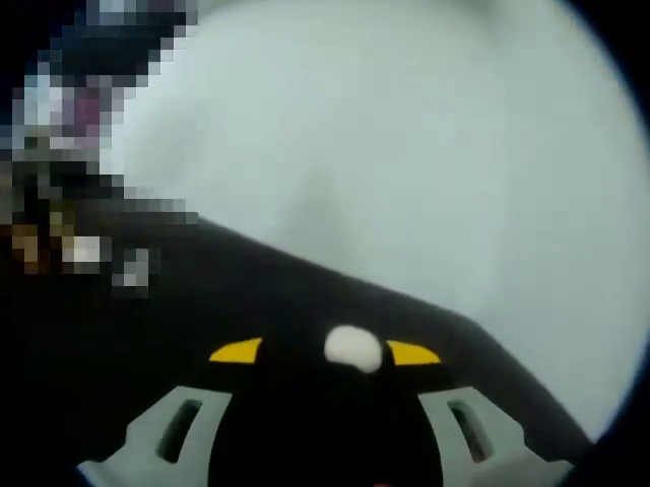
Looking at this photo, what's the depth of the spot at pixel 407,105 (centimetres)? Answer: 50.4
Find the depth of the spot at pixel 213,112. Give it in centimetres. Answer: 66.0
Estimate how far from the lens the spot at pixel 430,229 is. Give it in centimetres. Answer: 52.4
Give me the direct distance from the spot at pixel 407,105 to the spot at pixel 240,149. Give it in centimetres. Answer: 55.9
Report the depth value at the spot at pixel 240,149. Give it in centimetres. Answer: 64.1
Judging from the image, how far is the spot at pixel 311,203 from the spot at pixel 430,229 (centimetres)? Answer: 33.6
